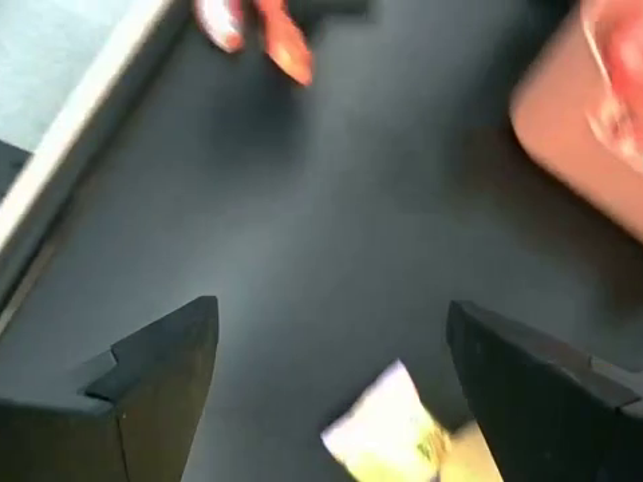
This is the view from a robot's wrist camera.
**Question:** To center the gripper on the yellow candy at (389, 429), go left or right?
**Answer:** right

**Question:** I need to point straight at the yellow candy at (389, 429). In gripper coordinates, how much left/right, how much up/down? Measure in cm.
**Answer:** 5.5 right, 16.7 down

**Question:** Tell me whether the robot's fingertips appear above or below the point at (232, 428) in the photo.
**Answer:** above

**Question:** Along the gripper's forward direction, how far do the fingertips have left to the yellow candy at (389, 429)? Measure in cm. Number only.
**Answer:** 14.2

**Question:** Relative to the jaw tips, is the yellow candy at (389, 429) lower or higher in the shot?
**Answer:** lower

